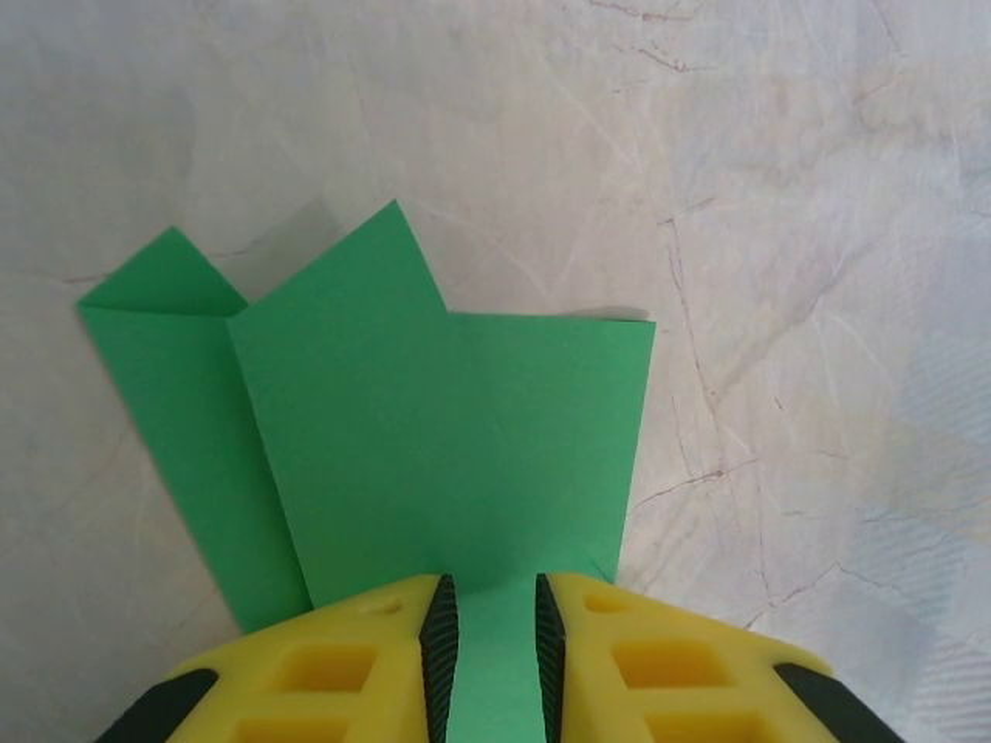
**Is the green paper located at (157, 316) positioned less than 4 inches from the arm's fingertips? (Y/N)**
Y

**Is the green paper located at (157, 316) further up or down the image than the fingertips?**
up

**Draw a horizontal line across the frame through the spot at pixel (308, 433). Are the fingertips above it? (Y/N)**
N

